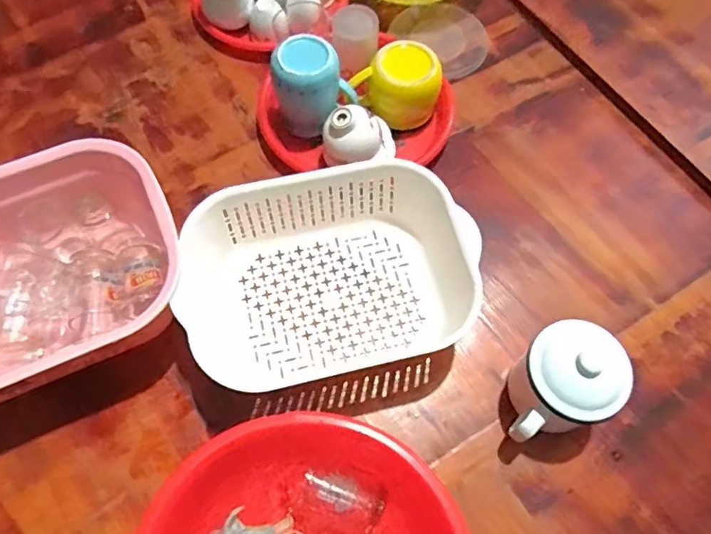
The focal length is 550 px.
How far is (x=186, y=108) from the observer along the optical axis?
0.751 metres

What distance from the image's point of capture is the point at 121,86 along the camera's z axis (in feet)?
2.500

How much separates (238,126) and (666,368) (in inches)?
23.59

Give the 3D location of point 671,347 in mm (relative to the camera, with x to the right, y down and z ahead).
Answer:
(356, 91, 616)

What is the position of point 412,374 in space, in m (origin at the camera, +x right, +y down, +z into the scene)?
(0.063, 0.118, 0.601)

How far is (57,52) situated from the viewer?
80.2cm

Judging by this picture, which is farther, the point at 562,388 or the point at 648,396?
the point at 648,396

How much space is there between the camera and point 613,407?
0.491 metres

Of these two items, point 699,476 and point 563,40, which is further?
point 563,40

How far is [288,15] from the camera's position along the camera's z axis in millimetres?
747

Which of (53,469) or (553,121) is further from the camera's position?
(553,121)

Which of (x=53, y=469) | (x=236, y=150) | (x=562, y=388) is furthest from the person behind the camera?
(x=236, y=150)

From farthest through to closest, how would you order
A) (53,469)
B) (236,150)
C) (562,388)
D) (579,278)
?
(236,150), (579,278), (53,469), (562,388)

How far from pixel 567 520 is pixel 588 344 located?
0.593 ft

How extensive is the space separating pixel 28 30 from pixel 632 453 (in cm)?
97.1

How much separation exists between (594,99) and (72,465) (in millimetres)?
778

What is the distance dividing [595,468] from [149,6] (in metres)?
0.868

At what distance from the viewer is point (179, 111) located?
74.4 centimetres

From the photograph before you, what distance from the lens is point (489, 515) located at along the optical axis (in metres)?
0.546

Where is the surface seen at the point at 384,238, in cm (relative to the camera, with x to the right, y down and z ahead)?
(3.6, -3.5, 66.6)

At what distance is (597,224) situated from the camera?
67.8cm

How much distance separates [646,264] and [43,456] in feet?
2.308

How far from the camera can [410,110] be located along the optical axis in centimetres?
70.9
